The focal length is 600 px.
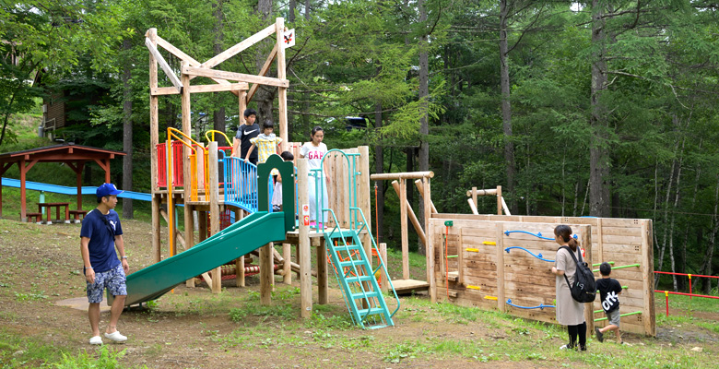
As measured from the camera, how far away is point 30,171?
29.4 meters

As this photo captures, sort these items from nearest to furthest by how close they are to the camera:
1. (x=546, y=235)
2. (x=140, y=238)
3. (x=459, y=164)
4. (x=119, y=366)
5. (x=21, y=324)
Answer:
(x=119, y=366) < (x=21, y=324) < (x=546, y=235) < (x=140, y=238) < (x=459, y=164)

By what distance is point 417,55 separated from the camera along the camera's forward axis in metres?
27.0

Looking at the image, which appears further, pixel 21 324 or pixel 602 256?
pixel 602 256

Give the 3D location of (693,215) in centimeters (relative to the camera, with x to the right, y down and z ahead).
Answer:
(1534, 142, 2741)

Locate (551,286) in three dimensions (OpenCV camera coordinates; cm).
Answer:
(332, 176, 1032)

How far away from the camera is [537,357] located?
664 cm

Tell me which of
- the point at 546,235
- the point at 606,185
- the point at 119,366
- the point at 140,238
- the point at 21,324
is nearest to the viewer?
the point at 119,366

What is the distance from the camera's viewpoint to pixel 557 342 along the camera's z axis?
7.90 meters

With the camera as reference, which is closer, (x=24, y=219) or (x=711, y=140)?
(x=24, y=219)

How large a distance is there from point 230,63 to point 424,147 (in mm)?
9045

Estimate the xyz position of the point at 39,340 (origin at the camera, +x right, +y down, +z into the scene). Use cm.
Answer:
(-344, 168, 641)

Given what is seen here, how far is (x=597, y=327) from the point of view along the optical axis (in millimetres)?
9758

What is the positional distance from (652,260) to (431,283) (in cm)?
430

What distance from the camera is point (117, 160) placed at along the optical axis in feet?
93.1

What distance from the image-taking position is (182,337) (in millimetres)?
7484

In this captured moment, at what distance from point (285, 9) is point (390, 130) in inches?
835

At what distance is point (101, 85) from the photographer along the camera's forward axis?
92.7ft

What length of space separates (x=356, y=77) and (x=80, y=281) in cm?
1730

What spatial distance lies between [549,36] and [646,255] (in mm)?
19456

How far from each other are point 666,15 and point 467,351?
604 inches

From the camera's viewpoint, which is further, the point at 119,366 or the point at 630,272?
the point at 630,272

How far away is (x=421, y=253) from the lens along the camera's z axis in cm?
2502
